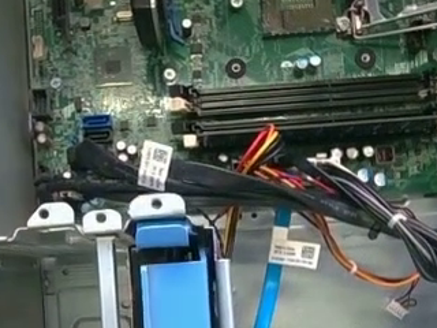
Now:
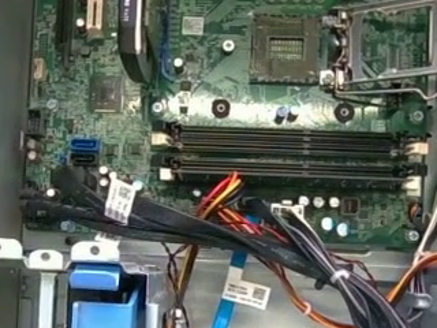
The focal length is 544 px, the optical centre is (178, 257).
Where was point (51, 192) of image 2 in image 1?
[67, 174]
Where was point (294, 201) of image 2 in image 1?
[328, 154]
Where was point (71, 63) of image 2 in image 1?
[72, 37]
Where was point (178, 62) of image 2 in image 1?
[186, 23]
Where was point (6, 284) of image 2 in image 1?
[30, 279]
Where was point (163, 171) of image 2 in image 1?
[186, 138]
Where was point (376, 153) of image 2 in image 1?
[403, 96]
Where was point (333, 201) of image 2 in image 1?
[367, 150]
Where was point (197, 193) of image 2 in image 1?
[223, 158]
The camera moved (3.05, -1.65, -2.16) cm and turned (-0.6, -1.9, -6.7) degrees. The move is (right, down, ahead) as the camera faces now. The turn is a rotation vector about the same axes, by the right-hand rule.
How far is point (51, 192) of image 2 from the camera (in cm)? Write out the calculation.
Same point in image 1: (67, 174)
Lens distortion: small
With the camera's turn undone = (67, 174) rotated by (0.6, 1.9, 6.7) degrees = (96, 157)
Disparity in x = 96 − 51 = 45 px
Pixels from centre = 96 − 178 = -82 px
Depth = (focal length × move right − pixels from centre × move ahead) / disparity = (544 × 3.05 − (-82) × (-2.16)) / 45 = (1659.2 − 177.12) / 45 = 1482.08 / 45 = 32.9 cm
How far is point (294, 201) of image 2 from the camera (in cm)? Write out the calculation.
Same point in image 1: (328, 154)
Lens distortion: small
With the camera's turn undone = (328, 154) rotated by (0.6, 1.9, 6.7) degrees = (359, 167)
Disparity in x = 359 − 294 = 65 px
Pixels from centre = 359 − 178 = 181 px
Depth = (focal length × move right − pixels from centre × move ahead) / disparity = (544 × 3.05 − 181 × (-2.16)) / 65 = (1659.2 − (-390.96)) / 65 = 2050.16 / 65 = 31.5 cm
